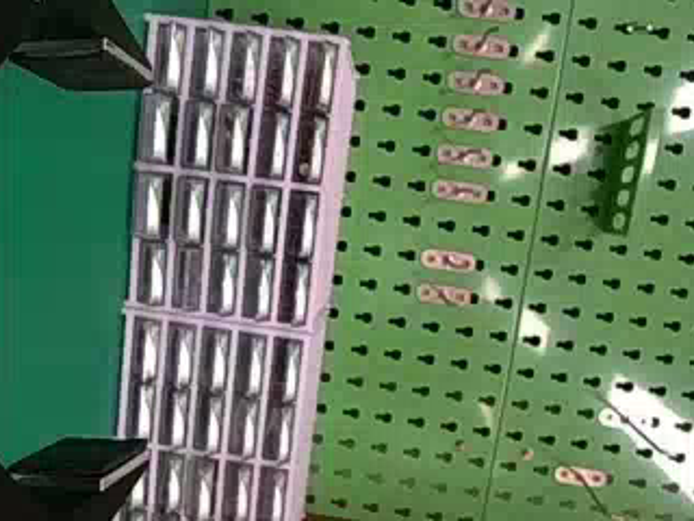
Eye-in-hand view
The range offset of the point at <417, 491> beyond the point at <120, 181> is 222 mm.
